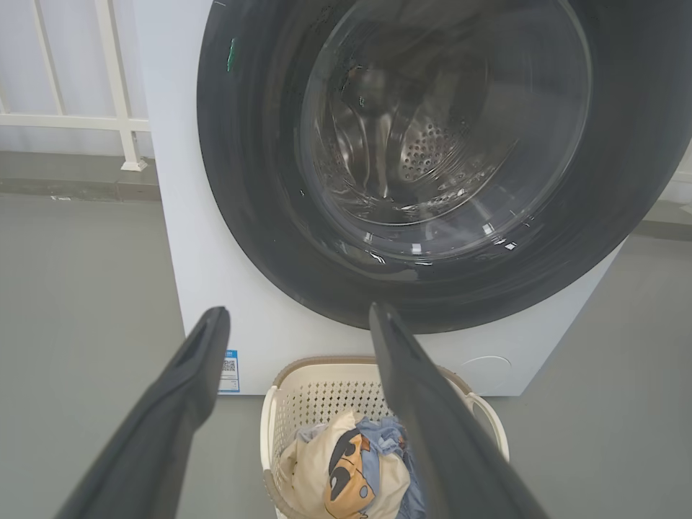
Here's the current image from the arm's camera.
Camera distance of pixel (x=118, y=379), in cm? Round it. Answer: 56 cm
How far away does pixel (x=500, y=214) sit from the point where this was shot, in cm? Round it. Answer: 46 cm
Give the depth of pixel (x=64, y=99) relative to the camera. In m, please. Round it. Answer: 0.95 m
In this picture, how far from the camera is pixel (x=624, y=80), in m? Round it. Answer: 0.34 m
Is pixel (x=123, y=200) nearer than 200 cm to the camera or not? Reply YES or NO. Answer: YES
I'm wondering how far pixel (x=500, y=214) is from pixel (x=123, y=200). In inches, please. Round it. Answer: 42 in
